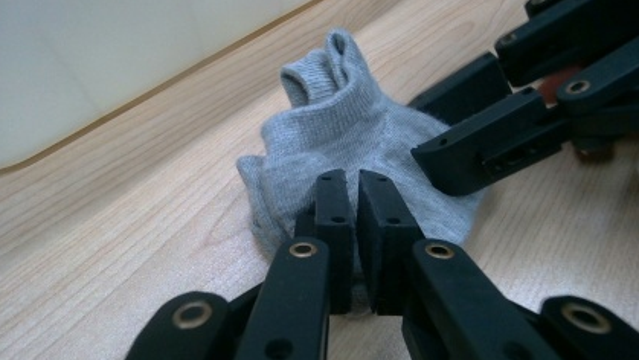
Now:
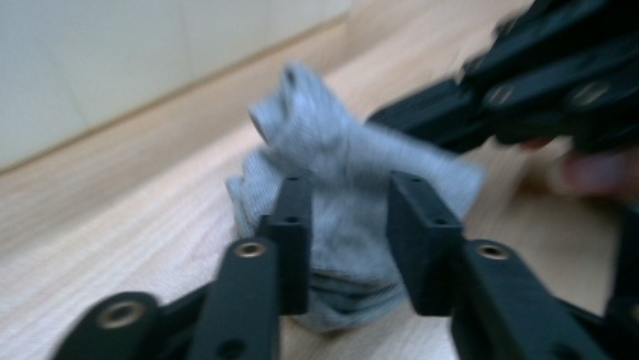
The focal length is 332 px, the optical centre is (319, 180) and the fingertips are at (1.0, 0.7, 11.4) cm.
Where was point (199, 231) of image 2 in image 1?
[211, 215]
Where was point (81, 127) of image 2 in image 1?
[92, 114]
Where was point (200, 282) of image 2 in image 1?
[214, 272]
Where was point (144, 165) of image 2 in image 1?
[156, 149]
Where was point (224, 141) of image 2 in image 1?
[239, 117]
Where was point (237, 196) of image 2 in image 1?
[252, 179]
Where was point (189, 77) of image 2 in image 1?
[199, 52]
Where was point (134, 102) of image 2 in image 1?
[144, 84]
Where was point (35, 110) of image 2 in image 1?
[41, 99]
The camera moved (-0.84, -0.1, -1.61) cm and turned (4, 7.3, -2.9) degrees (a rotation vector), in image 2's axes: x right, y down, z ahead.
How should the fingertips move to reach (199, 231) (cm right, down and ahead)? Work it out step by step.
In image 1: (211, 215)
Lens distortion: small
With the camera's turn undone = (211, 215) rotated by (-4, -7.3, 2.9) degrees = (158, 234)
Disparity in x = 158 - 199 = -41 px
Pixels from centre = 158 - 319 = -161 px
Depth = (focal length * move right - pixels from centre * move ahead) / disparity = (332 * (-0.84) - (-161) * (-1.61)) / (-41) = (-278.88 - 259.21) / (-41) = -538.09 / (-41) = 13.1 cm
Right of the camera = (x - centre x) * depth / focal length = (199 - 319) * 13.1 / 332 = -4.7 cm
Down from the camera = (y - centre y) * depth / focal length = (231 - 180) * 13.1 / 332 = 2.0 cm
From the fingertips = (right, down, depth) - fingertips = (-4.7, 2.0, 13.1) - (1.0, 0.7, 11.4) = (-5.7, 1.3, 1.7) cm
Would closing now pinch that exact spot? no
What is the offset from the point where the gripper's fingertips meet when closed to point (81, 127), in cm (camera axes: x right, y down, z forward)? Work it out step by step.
In image 1: (92, 114)
Lens distortion: small
With the camera's turn undone = (92, 114) rotated by (-4, -7.3, 2.9) degrees = (31, 119)
Disparity in x = 31 - 81 = -50 px
Pixels from centre = 31 - 319 = -288 px
Depth = (focal length * move right - pixels from centre * move ahead) / disparity = (332 * (-0.84) - (-288) * (-1.61)) / (-50) = (-278.88 - 463.68) / (-50) = -742.56 / (-50) = 14.9 cm
Right of the camera = (x - centre x) * depth / focal length = (81 - 319) * 14.9 / 332 = -10.7 cm
Down from the camera = (y - centre y) * depth / focal length = (127 - 180) * 14.9 / 332 = -2.4 cm
From the fingertips = (right, down, depth) - fingertips = (-10.7, -2.4, 14.9) - (1.0, 0.7, 11.4) = (-11.7, -3.1, 3.5) cm
Would closing now pinch that exact spot? no
